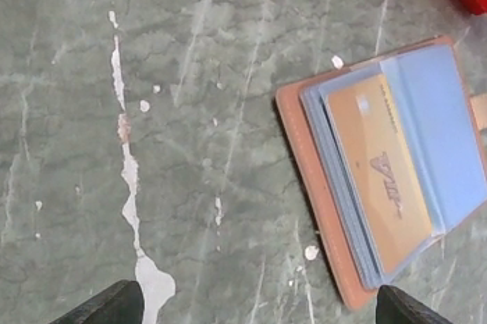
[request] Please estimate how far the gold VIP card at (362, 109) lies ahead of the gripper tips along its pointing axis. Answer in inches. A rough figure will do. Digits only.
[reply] 5
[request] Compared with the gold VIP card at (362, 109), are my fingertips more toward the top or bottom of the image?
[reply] bottom
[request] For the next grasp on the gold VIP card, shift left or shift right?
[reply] right
